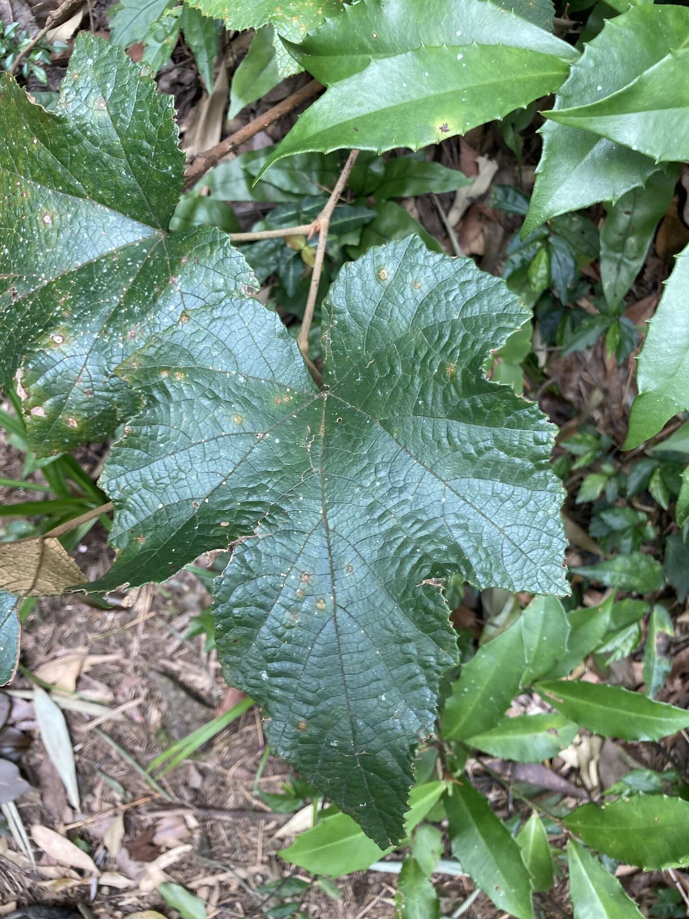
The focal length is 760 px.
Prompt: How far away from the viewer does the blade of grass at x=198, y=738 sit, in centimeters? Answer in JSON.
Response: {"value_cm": 39.7}

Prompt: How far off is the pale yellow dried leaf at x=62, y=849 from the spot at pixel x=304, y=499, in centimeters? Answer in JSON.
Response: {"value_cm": 29.7}

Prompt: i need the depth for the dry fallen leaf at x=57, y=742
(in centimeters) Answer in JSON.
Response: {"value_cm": 41.6}

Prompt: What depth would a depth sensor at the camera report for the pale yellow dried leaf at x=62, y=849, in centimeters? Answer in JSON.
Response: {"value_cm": 41.3}

